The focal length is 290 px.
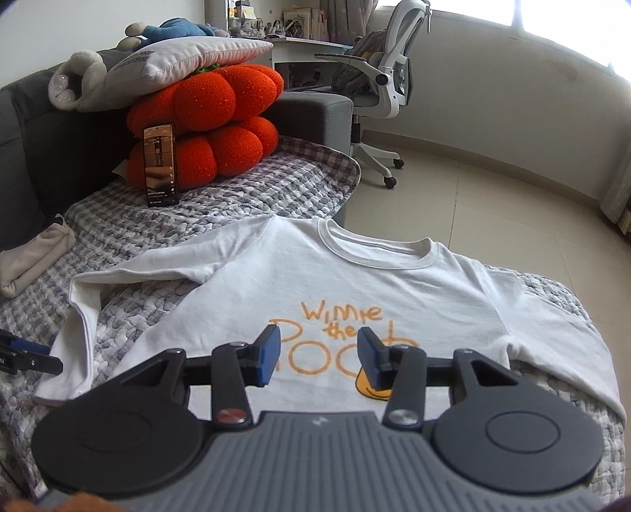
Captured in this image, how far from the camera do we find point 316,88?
5.039 feet

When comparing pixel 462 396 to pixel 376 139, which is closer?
pixel 462 396

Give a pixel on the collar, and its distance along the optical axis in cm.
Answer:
(378, 251), 36.0 cm

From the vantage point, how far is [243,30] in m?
1.067

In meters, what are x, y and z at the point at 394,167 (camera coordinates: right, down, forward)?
(0.464, -0.570, 1.659)

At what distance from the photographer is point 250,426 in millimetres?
54

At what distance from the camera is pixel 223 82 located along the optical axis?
1.540 feet

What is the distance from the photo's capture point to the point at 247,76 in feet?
1.615

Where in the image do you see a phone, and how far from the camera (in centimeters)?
(159, 166), 47.8 centimeters

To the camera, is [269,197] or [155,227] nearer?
[155,227]

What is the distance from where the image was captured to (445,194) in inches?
55.41

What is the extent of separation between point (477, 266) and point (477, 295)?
58mm

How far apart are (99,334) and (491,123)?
2221 mm

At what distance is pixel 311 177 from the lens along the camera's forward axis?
63.8 centimetres

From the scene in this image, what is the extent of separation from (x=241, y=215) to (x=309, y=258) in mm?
184

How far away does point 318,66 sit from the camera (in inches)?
65.03

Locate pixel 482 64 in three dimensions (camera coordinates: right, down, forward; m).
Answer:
(1.098, -1.311, 1.375)

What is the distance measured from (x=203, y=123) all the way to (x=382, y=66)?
95.3cm

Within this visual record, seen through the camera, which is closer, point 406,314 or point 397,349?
point 397,349
